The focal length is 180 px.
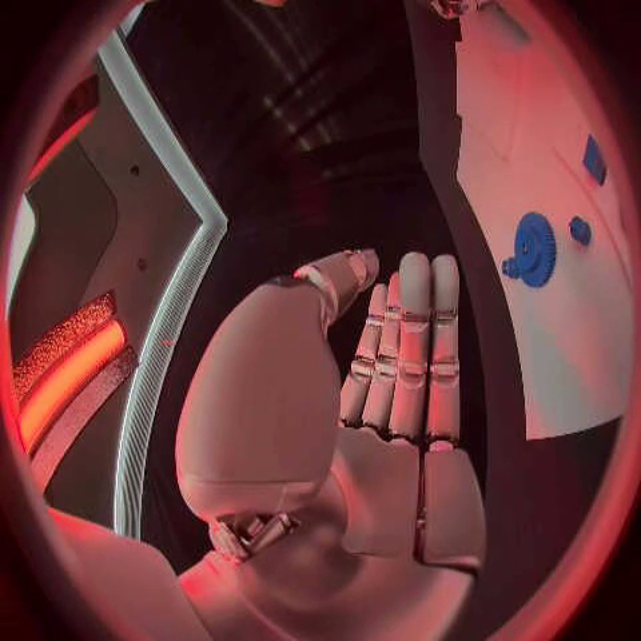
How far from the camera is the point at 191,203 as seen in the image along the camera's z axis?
1.359 metres

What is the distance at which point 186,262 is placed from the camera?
1.311 m
